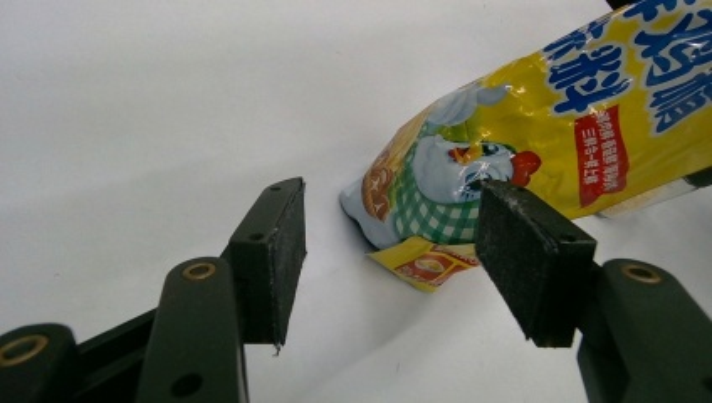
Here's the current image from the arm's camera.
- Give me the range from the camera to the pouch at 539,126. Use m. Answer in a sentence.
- The pouch at 539,126 is at a depth of 0.125 m.
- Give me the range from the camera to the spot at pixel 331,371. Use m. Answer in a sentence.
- The spot at pixel 331,371 is at a depth of 0.162 m.
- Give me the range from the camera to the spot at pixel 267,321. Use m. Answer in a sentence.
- The spot at pixel 267,321 is at a depth of 0.077 m.
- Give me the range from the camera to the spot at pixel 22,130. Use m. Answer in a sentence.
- The spot at pixel 22,130 is at a depth of 0.148 m.
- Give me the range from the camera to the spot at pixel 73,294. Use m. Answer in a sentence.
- The spot at pixel 73,294 is at a depth of 0.134 m.
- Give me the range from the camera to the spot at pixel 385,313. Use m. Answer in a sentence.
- The spot at pixel 385,313 is at a depth of 0.184 m.
